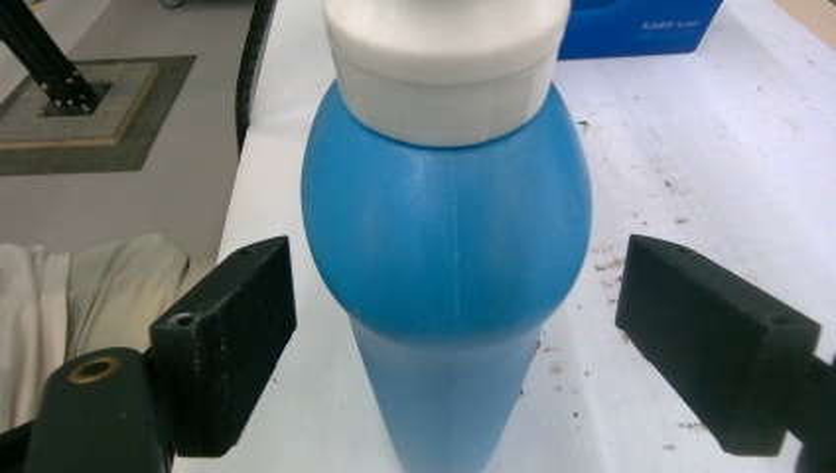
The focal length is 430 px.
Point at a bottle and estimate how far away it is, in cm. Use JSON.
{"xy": [448, 202], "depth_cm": 5.7}
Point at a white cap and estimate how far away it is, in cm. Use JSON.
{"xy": [444, 62], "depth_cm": 4.7}
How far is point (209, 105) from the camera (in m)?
1.321
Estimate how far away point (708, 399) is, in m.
0.074
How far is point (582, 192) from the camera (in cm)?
6.8
